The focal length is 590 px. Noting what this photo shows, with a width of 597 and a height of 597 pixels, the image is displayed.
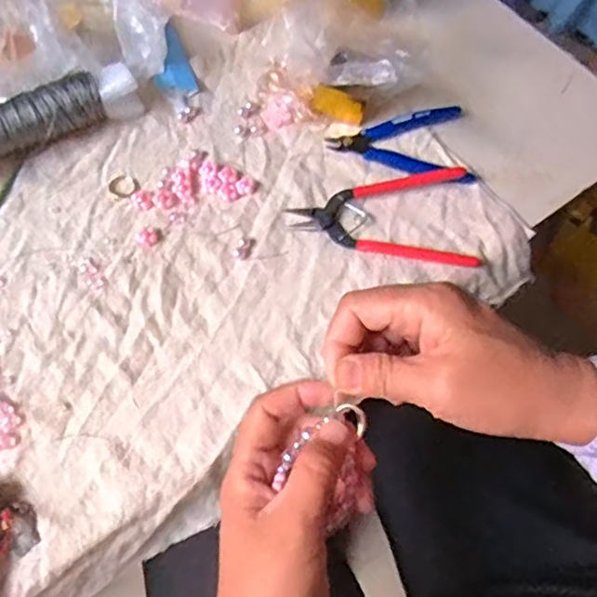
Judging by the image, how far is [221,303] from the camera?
0.43 m

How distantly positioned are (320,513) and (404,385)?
0.07m

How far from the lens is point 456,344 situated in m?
0.28

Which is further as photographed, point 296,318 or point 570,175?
point 570,175

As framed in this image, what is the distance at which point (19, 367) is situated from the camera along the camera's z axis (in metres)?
0.41

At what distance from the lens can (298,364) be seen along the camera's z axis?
41.2 cm

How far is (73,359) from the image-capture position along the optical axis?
0.41 m

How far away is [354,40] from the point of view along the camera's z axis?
0.51m

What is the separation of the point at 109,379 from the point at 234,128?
23.2 cm

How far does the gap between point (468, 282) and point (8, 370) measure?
1.100 ft

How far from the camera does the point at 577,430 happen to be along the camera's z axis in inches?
11.11

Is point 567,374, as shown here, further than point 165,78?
No

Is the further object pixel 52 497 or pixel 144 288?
pixel 144 288

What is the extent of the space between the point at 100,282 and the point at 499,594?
1.169 feet

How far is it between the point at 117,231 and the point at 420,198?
0.788 feet

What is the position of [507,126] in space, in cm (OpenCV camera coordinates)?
(18.3, -15.1, 51.8)

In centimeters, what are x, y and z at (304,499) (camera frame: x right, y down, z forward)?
(0.3, 9.5, 28.0)

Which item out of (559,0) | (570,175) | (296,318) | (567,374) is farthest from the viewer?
(559,0)

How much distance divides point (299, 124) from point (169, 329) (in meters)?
0.21

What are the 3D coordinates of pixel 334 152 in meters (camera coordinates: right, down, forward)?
(0.030, -0.122, 0.493)

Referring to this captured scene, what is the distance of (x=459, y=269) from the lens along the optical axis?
444 millimetres

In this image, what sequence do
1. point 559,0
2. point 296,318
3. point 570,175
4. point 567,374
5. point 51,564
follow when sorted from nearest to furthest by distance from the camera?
point 567,374, point 51,564, point 296,318, point 570,175, point 559,0

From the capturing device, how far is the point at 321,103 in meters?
0.50
